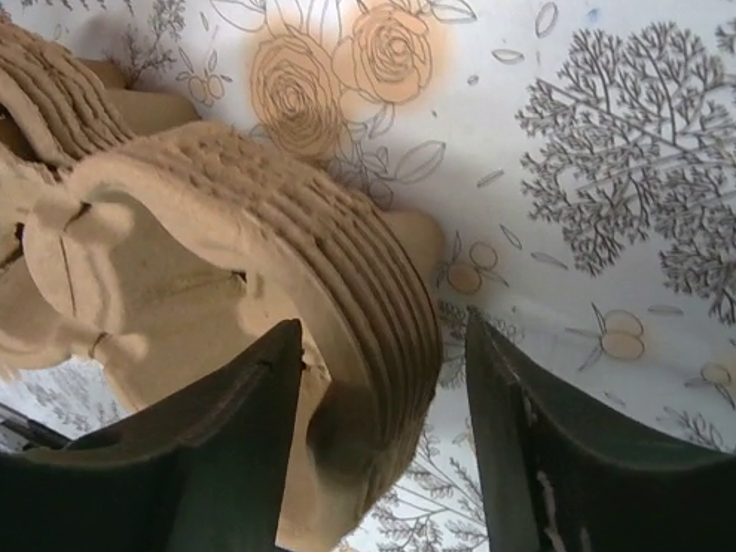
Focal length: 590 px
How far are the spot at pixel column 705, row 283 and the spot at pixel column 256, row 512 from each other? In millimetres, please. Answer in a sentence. distance from the spot at pixel column 705, row 283 to the spot at pixel column 256, row 512 is roughly 108 millimetres
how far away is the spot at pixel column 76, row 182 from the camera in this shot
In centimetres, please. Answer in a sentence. Along the camera's viewing axis, the spot at pixel column 76, row 182 is 14.9 centimetres out.
